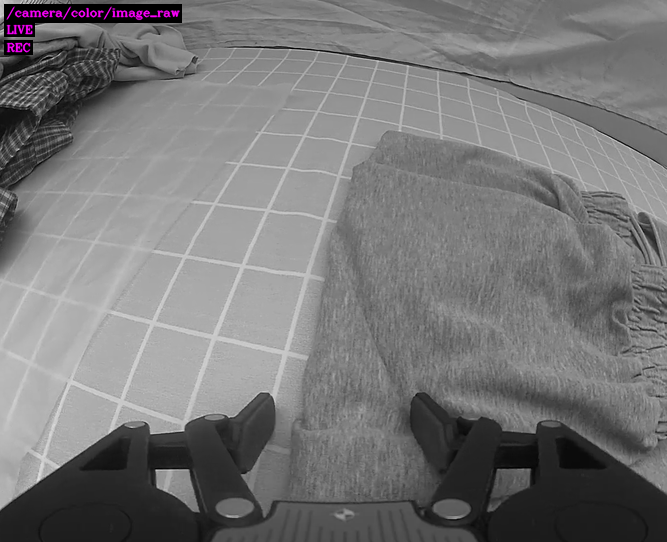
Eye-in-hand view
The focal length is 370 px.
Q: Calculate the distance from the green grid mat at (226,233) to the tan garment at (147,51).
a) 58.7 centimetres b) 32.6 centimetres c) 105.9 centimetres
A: b)
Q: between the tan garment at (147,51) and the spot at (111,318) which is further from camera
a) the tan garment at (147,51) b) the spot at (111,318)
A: a)
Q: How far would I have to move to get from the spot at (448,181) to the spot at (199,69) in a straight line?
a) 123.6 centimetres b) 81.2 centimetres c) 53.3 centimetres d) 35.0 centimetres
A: d)
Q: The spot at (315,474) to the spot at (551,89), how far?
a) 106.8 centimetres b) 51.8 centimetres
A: b)
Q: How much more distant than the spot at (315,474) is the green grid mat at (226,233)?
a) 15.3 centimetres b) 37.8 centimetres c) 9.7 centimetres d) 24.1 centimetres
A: c)
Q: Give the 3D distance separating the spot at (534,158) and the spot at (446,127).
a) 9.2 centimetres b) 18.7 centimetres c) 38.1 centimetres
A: a)
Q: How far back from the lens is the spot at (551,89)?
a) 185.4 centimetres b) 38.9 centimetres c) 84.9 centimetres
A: b)
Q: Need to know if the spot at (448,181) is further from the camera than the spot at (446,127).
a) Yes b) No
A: b)
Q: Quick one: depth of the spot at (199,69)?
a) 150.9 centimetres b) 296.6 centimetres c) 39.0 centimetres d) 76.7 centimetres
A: c)
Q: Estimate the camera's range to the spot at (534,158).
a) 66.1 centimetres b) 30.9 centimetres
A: b)
